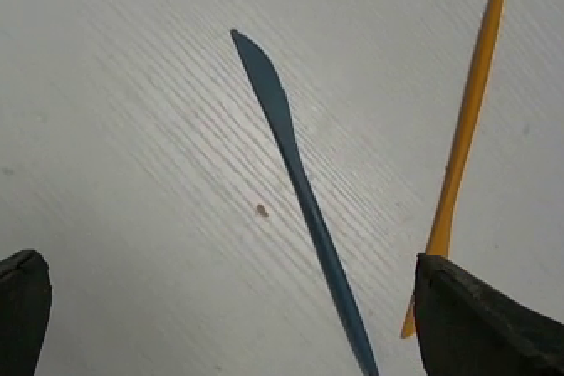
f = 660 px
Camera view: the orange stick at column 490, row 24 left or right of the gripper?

It's right for the orange stick at column 490, row 24.

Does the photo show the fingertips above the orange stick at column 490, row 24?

No.

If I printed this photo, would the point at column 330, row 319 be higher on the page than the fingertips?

No.

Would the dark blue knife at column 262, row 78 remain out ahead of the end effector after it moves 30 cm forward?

no

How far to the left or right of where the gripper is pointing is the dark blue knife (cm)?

Close to 0.9 cm to the right.

